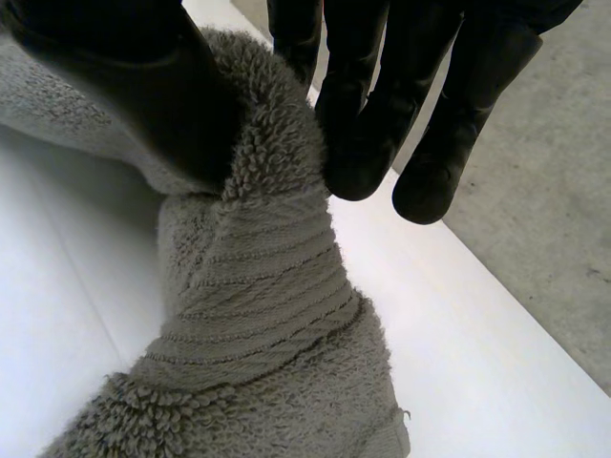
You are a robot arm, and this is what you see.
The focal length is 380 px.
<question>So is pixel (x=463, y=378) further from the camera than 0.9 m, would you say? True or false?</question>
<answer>False.</answer>
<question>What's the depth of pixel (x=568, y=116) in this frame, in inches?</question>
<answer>Roughly 19.7 in.</answer>
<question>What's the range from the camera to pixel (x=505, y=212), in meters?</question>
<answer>It's 0.575 m away.</answer>
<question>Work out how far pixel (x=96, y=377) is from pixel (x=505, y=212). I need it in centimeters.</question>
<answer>Close to 57.2 cm.</answer>
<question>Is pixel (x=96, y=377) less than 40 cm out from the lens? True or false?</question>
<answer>True.</answer>
